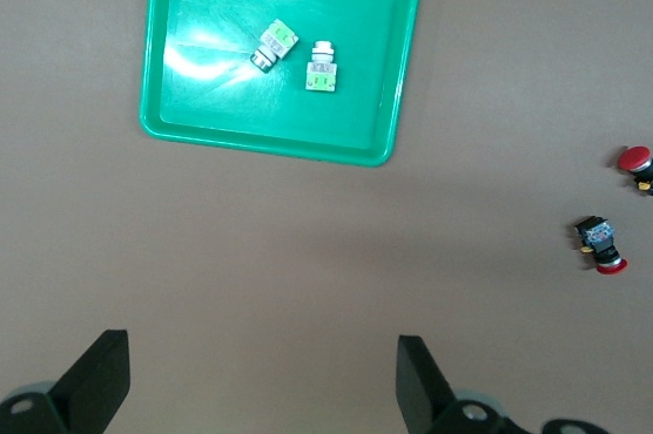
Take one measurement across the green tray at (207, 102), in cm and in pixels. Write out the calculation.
Physical span ≈ 33.9 cm
Opposite edges: (145, 34), (406, 71)
Span in the image = √((406 - 145)² + (71 - 34)²) = 264 px
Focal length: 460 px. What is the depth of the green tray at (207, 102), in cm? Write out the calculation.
Depth = focal length · physical span / span in the image = 460 · 33.9 / 264 = 59.1 cm
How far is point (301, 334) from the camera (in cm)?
67.9
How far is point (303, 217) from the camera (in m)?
0.647
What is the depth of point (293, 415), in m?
0.704
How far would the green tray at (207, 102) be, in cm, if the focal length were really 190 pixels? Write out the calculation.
Depth = focal length · physical span / span in the image = 190 · 33.9 / 264 = 24.4 cm
